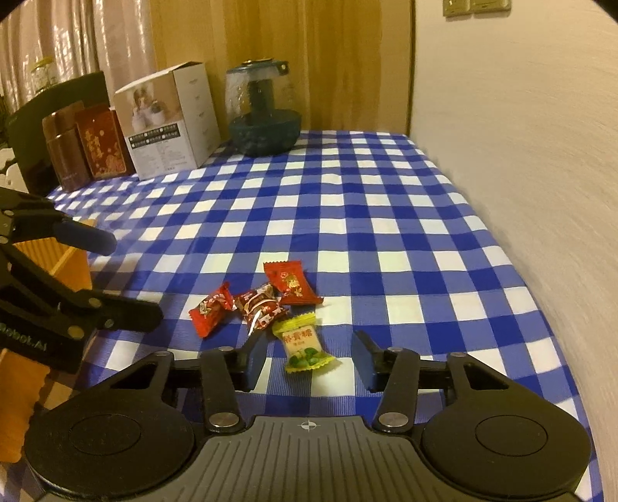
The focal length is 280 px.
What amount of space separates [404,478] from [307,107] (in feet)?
1.92

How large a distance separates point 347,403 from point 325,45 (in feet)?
1.82

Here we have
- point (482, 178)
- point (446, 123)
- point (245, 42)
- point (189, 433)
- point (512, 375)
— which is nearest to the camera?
point (189, 433)

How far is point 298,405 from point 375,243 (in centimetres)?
16.9

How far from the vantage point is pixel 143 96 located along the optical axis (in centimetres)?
35.0

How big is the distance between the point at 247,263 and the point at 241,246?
0.03 meters

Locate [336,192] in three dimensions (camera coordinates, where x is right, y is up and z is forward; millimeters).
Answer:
(35, 93, 351)

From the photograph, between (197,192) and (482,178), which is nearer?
(482,178)

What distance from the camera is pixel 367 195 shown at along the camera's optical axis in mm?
340

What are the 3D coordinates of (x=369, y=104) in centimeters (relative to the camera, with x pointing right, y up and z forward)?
(12.0, 32.3, 49.8)

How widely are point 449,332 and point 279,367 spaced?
124 millimetres

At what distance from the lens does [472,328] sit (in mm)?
189

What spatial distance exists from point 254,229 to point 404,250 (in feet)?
0.51

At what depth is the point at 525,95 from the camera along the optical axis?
0.18 metres

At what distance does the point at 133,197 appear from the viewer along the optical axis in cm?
40.3

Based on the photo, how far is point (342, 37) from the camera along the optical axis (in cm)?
40.6

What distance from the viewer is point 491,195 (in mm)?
275

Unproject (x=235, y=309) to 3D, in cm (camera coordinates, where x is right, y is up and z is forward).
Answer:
(-5.7, -3.3, 22.0)

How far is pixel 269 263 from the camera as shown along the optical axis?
23.1cm

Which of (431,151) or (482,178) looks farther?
(431,151)

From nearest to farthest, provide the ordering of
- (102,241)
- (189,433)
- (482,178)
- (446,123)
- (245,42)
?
(189,433) < (102,241) < (482,178) < (446,123) < (245,42)

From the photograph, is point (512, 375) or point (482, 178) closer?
point (512, 375)

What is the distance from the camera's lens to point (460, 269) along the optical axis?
23.7 centimetres
